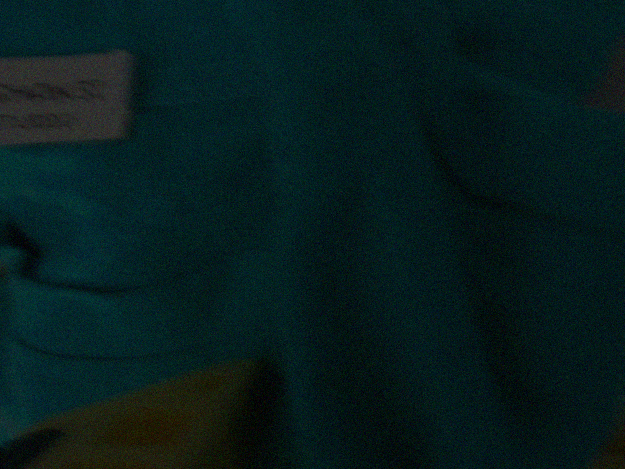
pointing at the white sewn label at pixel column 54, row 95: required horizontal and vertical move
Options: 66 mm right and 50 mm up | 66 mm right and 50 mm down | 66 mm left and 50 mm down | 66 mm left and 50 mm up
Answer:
66 mm left and 50 mm up
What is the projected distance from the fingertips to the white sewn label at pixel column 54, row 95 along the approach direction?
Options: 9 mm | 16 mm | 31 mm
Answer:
31 mm
